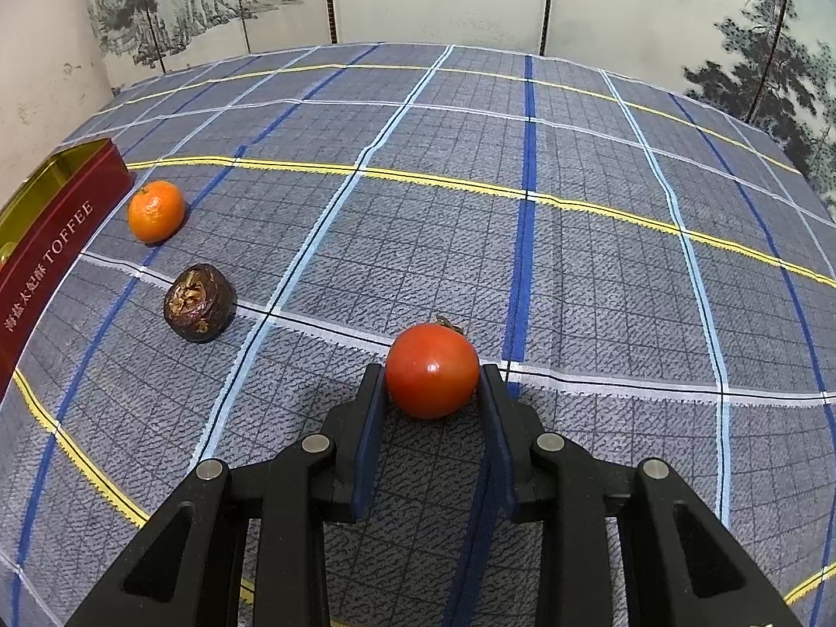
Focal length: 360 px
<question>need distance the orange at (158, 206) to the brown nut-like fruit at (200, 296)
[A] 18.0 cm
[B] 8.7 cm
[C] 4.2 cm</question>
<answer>[B]</answer>
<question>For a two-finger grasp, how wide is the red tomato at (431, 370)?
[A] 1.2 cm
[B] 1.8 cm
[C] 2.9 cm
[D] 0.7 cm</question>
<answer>[C]</answer>
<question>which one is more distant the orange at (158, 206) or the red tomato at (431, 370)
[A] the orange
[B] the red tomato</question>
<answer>[A]</answer>
